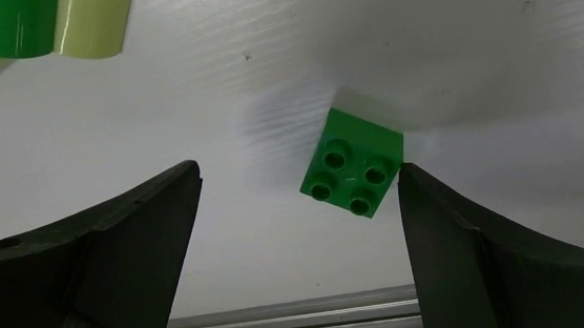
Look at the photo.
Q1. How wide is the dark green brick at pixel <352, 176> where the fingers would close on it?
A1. around 31 mm

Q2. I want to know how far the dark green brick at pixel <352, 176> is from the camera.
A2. around 156 mm

